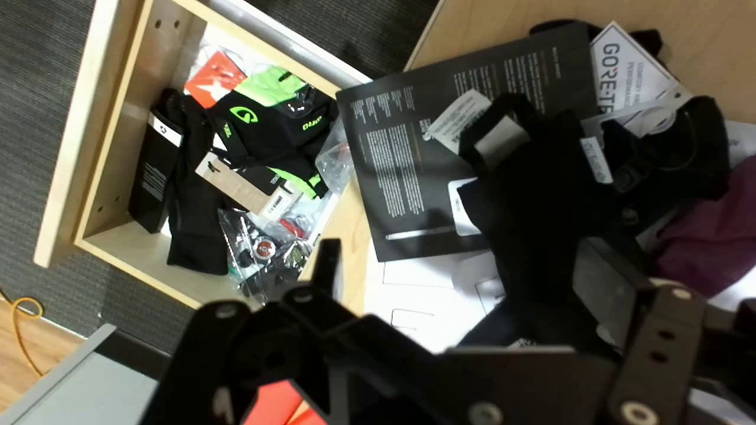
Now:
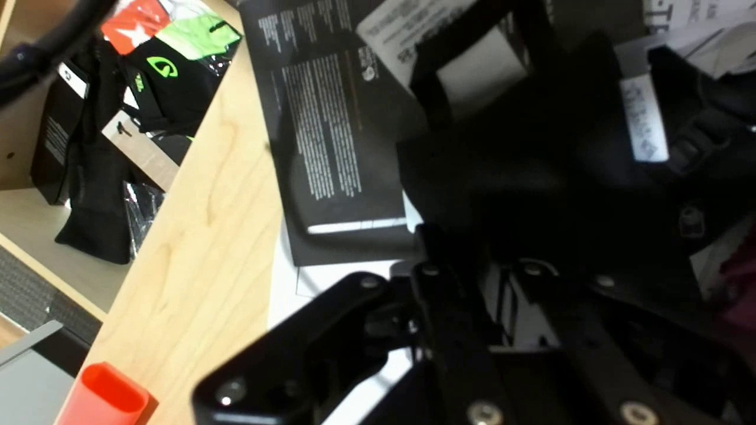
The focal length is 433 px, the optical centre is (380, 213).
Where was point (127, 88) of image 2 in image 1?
[216, 135]
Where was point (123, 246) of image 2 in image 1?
[222, 261]
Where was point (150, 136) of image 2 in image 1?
[236, 170]
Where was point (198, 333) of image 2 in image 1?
hidden
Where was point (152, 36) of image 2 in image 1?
[231, 90]
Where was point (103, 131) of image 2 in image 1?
[196, 170]
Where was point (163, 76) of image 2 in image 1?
[246, 122]
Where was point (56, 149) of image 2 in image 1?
[154, 188]
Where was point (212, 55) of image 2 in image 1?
[287, 102]
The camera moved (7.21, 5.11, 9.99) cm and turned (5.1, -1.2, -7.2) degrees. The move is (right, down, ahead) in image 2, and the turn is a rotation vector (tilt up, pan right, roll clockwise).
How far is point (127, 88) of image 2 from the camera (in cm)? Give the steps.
Same point in image 1: (216, 135)
Lens distortion: small
Without the rotation = (216, 135) rotated by (-5.1, 1.2, 7.2) degrees = (237, 156)
Shift in x = 237 - 127 = 110 px
Pixels from centre = 237 - 380 = -143 px
Depth = (focal length * move right - pixels from centre * move ahead) / shift = (433 * 7.21 - (-143) * 9.99) / 110 = (3121.93 - (-1428.57)) / 110 = 4550.5 / 110 = 41.4 cm
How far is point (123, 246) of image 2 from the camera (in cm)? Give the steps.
Same point in image 1: (222, 261)
Lens distortion: small
Without the rotation = (222, 261) rotated by (-5.1, 1.2, 7.2) degrees = (223, 280)
Shift in x = 223 - 123 = 100 px
Pixels from centre = 223 - 380 = -157 px
Depth = (focal length * move right - pixels from centre * move ahead) / shift = (433 * 7.21 - (-157) * 9.99) / 100 = (3121.93 - (-1568.43)) / 100 = 4690.36 / 100 = 46.9 cm
